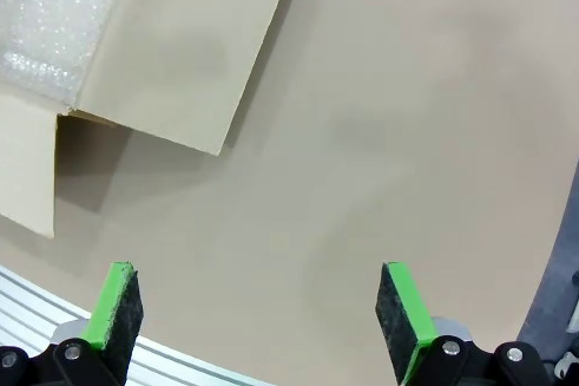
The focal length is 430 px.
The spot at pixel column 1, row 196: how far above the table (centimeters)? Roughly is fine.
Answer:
7cm
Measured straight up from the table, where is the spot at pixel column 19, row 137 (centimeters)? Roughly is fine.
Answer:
10cm
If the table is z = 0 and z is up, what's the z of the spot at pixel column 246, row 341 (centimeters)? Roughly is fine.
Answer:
0cm
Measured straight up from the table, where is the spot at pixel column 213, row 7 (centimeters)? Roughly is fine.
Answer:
6cm
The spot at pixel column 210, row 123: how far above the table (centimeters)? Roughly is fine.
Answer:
4cm
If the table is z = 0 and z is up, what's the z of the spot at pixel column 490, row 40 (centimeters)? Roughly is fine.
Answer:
0cm
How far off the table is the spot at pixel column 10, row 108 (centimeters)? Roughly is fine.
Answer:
11cm
